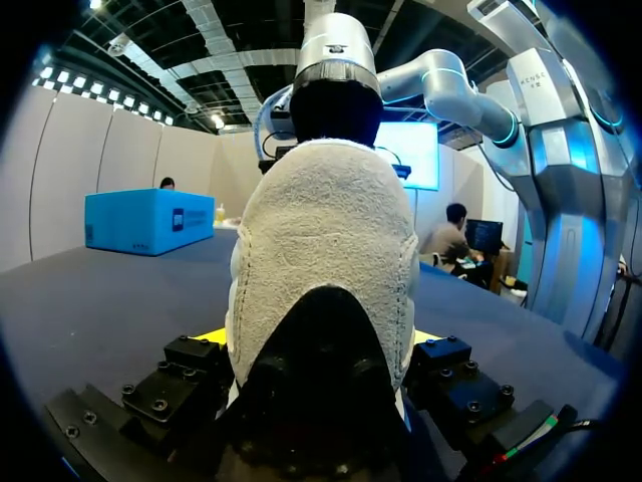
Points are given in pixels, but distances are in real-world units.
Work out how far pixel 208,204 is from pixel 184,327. 578mm
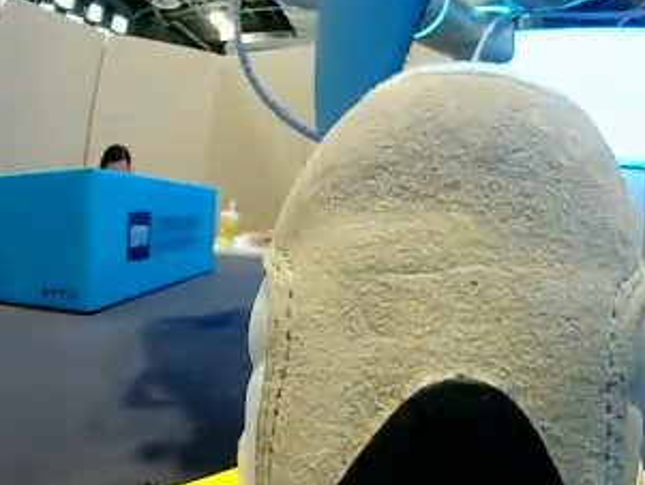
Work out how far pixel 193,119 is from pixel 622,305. 2955mm
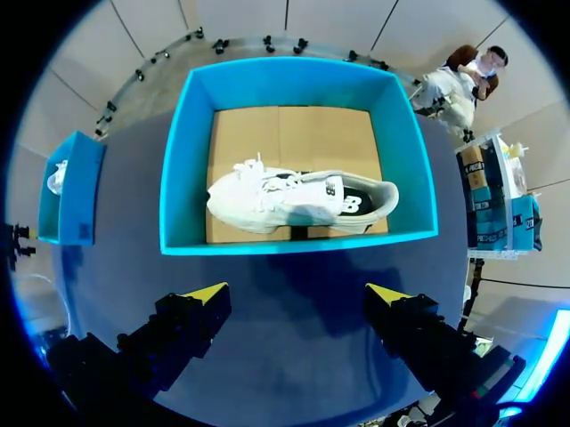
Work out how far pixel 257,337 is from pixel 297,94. 492mm
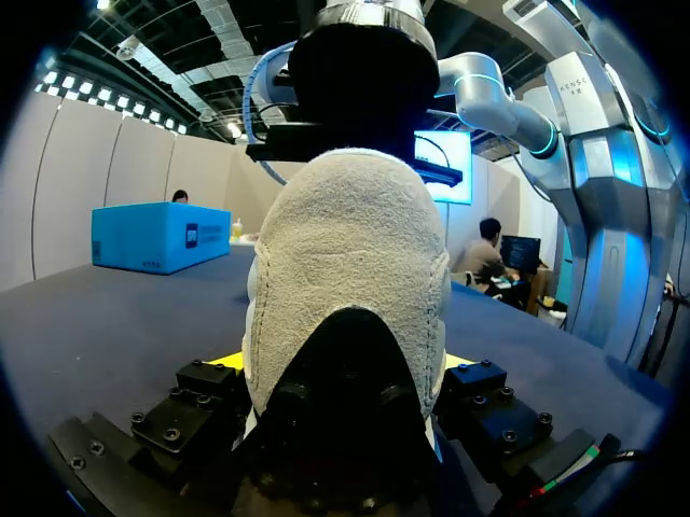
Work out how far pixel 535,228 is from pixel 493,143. 1900mm
